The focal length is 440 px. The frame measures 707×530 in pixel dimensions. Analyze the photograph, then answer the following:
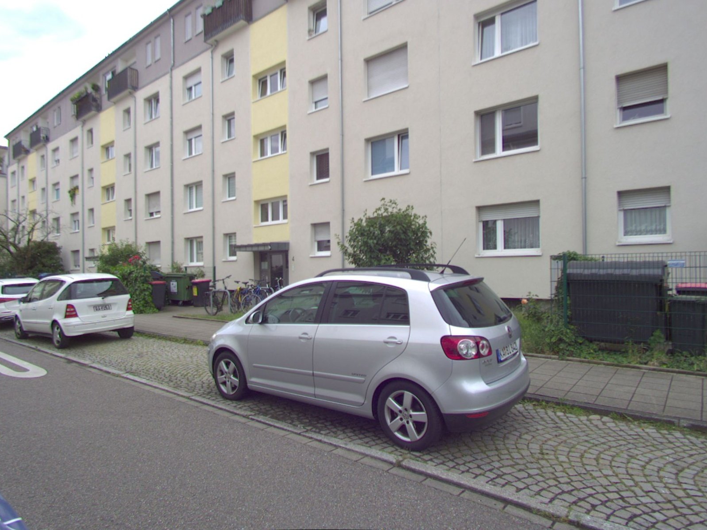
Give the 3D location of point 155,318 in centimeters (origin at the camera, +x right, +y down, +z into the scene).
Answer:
(-643, 168, 1391)

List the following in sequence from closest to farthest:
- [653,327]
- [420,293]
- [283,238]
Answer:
[420,293] < [653,327] < [283,238]

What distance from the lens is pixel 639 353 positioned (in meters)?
6.33

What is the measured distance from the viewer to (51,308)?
938 cm

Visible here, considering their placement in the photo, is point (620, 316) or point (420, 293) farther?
point (620, 316)

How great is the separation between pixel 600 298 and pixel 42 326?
1117cm

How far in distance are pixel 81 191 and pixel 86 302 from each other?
85.9 feet

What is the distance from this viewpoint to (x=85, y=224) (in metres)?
30.4

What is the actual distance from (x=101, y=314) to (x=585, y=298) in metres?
9.58

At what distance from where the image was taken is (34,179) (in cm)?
3743

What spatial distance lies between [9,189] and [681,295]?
175 ft

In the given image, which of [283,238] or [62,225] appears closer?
[283,238]

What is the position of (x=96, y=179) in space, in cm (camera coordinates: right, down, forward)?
(-1773, -570, 2927)

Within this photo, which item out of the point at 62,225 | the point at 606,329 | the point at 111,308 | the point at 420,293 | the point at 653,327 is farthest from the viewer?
the point at 62,225

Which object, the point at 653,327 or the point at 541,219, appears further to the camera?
the point at 541,219

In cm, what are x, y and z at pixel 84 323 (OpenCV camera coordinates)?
(-589, 125, 930)

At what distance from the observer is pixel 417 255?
11.0m

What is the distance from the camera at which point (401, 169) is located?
14.8 metres

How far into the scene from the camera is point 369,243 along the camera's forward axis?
415 inches

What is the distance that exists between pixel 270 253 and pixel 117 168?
15272 millimetres

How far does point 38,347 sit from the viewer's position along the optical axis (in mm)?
9503

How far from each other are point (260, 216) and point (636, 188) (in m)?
13.7

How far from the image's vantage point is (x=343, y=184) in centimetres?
1590
